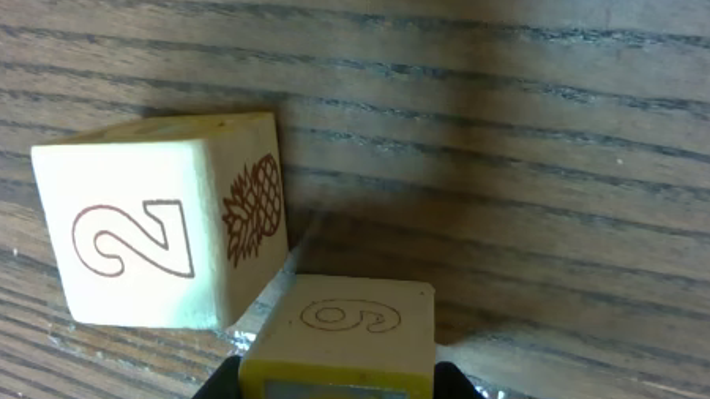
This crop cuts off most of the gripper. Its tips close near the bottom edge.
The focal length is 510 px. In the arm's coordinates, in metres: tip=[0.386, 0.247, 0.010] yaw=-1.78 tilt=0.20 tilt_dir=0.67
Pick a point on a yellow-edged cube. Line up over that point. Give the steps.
Yellow-edged cube: at (335, 376)
Where the gripper would land: (354, 387)
Offset right in the picture ≈ -0.001 m
Offset up in the picture ≈ 0.014 m
Picture right, in the arm's axes = (cos(yaw), sin(yaw)) = (cos(-1.78), sin(-1.78)) = (-0.208, -0.978)
Picture up, in the arm's axes = (-sin(yaw), cos(yaw)) = (0.978, -0.208)
Move = offset right · picture right + offset up · picture up = -0.001 · (-0.208, -0.978) + 0.014 · (0.978, -0.208) = (0.014, -0.002) m
Goal = tip + move = (0.386, 0.247) + (0.014, -0.002) = (0.400, 0.245) m
Length of the move = √(0.014² + (-0.002)²) = 0.014 m
Already lined up (within 0.02 m)? 0.014 < 0.02, so yes
